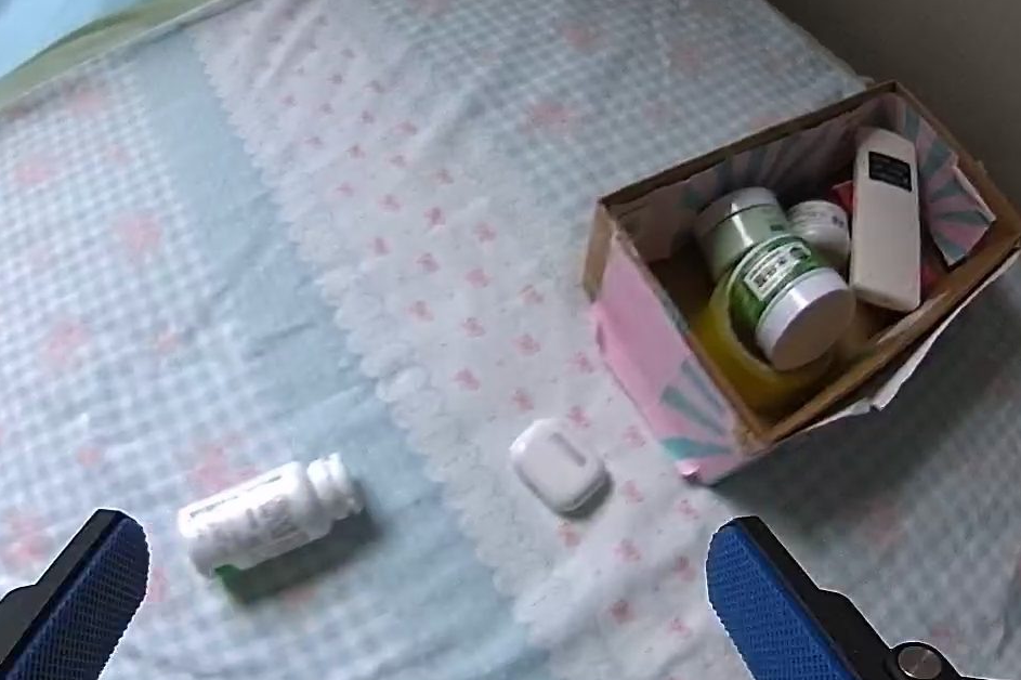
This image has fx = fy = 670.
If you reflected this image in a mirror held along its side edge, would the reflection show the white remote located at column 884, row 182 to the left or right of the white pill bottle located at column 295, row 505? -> left
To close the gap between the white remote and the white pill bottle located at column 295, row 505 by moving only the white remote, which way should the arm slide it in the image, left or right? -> left
